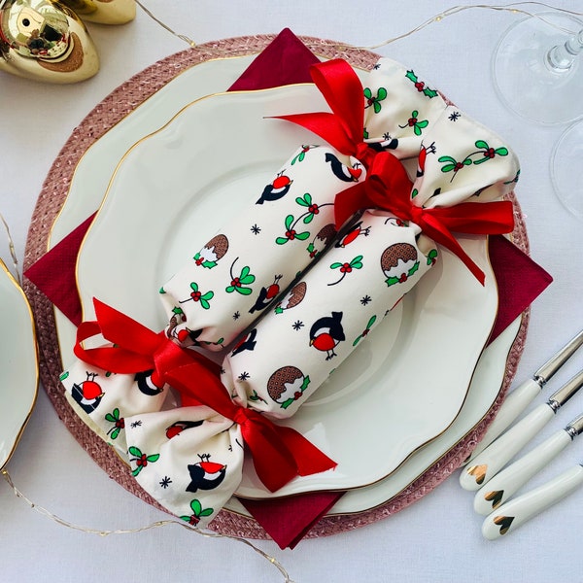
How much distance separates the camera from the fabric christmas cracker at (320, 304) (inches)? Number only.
24
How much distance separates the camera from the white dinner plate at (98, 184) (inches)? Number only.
26
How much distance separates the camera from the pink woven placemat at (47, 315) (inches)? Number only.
26
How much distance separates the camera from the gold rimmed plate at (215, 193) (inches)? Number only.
26
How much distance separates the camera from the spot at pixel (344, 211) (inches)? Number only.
24
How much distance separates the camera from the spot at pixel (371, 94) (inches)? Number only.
25
